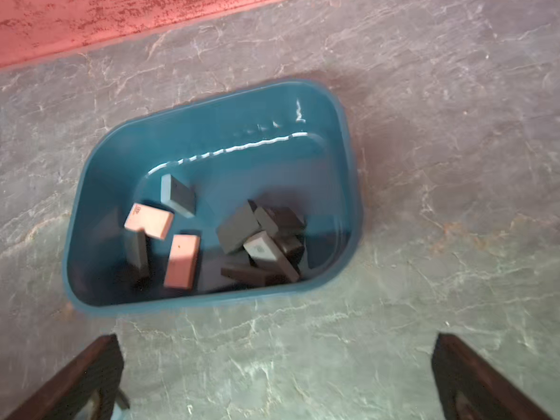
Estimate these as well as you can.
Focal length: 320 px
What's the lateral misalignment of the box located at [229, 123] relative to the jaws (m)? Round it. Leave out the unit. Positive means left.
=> +0.05
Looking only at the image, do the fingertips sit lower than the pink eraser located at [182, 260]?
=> yes
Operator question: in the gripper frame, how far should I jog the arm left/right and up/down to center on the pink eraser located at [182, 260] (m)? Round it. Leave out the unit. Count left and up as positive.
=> (+0.09, -0.11)
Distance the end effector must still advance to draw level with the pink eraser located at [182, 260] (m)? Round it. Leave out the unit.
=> 0.17
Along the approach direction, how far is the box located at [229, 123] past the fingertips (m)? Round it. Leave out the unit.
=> 0.24
